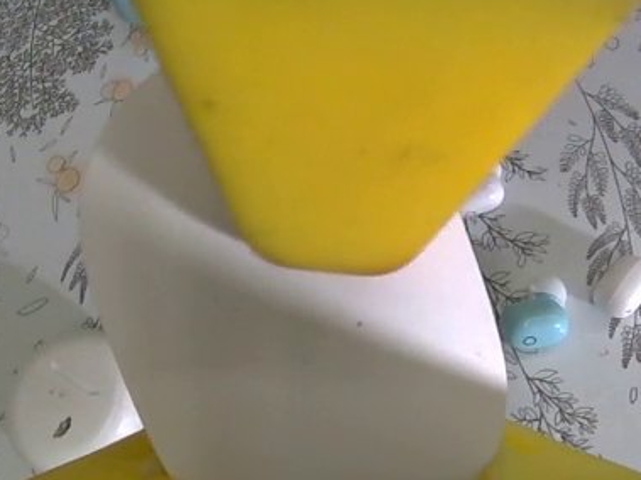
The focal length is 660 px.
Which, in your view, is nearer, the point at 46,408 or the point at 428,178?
the point at 428,178

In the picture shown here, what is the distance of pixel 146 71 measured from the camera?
0.970 ft

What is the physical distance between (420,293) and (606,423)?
16.9 centimetres

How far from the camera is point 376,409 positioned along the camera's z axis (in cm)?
6.8

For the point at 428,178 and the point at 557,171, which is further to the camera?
the point at 557,171

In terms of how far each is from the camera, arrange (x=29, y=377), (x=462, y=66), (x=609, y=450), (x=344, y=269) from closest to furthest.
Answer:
1. (x=462, y=66)
2. (x=344, y=269)
3. (x=609, y=450)
4. (x=29, y=377)

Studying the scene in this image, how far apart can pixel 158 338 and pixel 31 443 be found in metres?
0.177

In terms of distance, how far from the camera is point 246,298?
6.5 centimetres

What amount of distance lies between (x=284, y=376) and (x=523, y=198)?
19.2 centimetres

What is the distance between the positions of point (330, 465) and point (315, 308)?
0.017 m

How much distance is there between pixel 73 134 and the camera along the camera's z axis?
289 mm

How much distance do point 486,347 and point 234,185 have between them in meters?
0.033

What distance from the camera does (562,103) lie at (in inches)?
9.99

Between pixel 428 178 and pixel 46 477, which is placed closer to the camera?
pixel 428 178

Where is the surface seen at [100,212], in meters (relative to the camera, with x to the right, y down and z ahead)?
(-0.023, -0.003, 0.069)

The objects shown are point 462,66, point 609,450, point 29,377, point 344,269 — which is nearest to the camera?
point 462,66

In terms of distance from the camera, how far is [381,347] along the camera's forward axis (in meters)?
0.067

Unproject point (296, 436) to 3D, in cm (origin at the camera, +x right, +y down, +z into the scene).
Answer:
(-0.2, 2.0, 6.8)

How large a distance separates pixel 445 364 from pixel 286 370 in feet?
0.054

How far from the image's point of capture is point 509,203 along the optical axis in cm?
24.0

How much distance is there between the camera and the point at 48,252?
0.267 meters

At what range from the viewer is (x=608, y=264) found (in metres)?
0.226

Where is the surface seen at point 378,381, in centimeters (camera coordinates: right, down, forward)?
(0.6, 1.4, 6.7)
